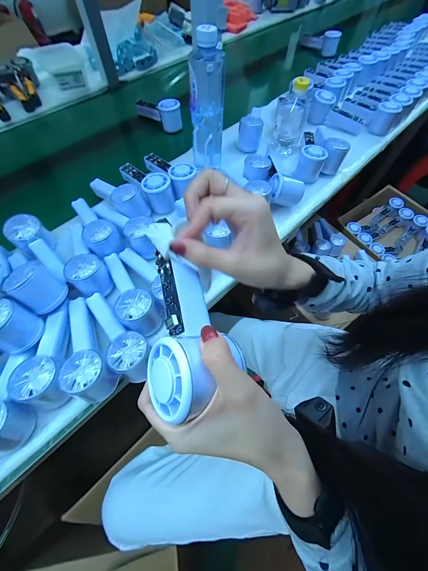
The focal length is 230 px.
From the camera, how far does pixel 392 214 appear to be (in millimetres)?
964

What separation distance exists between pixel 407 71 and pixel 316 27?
665mm

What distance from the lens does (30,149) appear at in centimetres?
77.0

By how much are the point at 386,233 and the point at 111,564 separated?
1305mm

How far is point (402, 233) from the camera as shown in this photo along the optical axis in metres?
0.98

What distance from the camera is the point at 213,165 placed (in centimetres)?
56.1

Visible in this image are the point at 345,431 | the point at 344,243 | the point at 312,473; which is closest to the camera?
the point at 312,473

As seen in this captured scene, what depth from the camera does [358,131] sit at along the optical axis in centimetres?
62.4

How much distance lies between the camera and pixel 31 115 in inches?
25.54

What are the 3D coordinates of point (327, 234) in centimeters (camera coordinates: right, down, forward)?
(40.3, -18.2, 82.5)

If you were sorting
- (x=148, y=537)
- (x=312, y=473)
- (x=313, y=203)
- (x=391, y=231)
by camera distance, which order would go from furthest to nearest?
(x=391, y=231) → (x=313, y=203) → (x=148, y=537) → (x=312, y=473)

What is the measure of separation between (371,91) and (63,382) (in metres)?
1.01

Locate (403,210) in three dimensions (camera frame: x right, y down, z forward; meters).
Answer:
(0.776, -0.308, 0.954)

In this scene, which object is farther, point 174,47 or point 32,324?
point 174,47

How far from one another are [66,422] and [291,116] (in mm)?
739

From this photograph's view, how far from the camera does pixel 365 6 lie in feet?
4.13

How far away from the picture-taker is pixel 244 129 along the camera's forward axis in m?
0.55

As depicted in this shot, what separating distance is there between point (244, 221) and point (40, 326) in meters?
0.33

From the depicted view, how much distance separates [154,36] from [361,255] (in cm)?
104.0

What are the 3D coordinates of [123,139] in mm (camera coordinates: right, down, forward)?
(-279, -454, 720)

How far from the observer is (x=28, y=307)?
32.7 cm

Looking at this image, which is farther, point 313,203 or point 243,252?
point 313,203

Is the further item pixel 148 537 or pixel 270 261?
pixel 148 537
